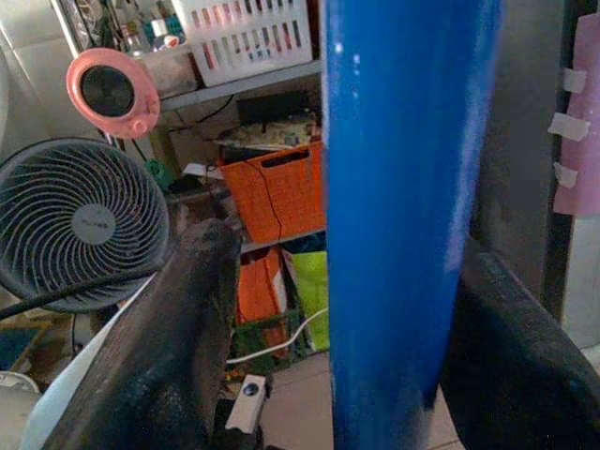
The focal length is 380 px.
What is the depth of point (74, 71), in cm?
66.2
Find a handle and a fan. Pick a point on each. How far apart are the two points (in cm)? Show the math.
Handle: pixel (403, 233), depth ≈ 5.4 cm
Fan: pixel (84, 225), depth ≈ 62.6 cm
Offset in the image plane ≈ 37.7 cm
Depth offset = 62.6 - 5.4 = 57.2 cm
Straight-line distance = √(offset in the image plane² + depth offset²) = √(37.7² + 57.2²) = 68.5 cm
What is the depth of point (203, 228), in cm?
8.4
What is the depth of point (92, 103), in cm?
68.6
